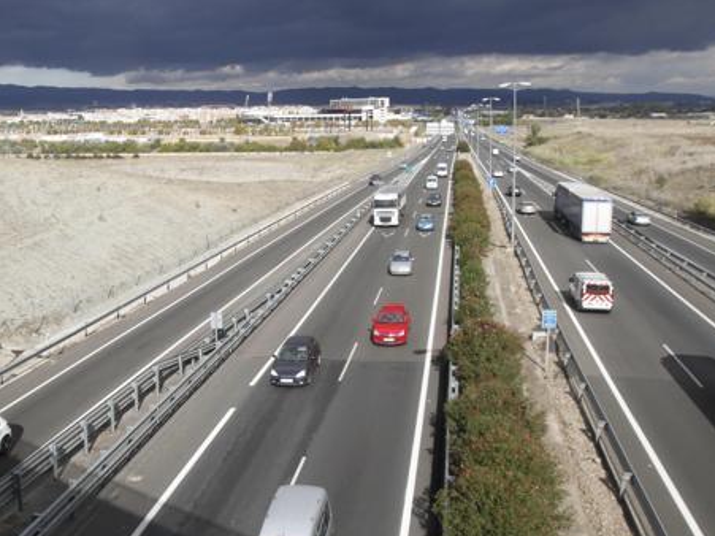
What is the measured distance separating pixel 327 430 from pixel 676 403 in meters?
11.4

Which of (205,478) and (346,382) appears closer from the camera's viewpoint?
(205,478)

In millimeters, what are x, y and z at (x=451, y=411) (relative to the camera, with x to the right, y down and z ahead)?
(2395, 3692, 19357)

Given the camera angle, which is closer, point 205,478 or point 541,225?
point 205,478

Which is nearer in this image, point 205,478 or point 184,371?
point 205,478

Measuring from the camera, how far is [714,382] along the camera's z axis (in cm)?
2674

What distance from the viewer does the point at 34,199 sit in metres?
68.5

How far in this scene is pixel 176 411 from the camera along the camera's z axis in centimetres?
2471

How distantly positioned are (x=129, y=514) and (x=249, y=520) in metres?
3.05

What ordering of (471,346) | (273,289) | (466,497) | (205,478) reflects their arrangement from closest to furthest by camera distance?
(466,497) → (205,478) → (471,346) → (273,289)

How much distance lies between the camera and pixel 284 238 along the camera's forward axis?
63994mm

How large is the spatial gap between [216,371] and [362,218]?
1835 inches

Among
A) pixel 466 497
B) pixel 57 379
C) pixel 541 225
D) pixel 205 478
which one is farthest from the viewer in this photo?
pixel 541 225

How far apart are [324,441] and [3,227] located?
47094 mm

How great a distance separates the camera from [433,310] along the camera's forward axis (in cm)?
3783

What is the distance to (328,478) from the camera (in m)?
19.6

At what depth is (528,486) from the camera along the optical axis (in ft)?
47.4

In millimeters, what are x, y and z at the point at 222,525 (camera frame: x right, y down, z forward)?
(-3162, 6045, 17320)

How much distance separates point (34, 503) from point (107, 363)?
12290mm

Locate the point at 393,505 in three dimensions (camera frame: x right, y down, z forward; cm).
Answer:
(88, 578, 1826)

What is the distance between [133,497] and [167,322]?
18908 millimetres

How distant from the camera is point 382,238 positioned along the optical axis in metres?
61.5

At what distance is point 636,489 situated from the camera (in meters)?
17.6
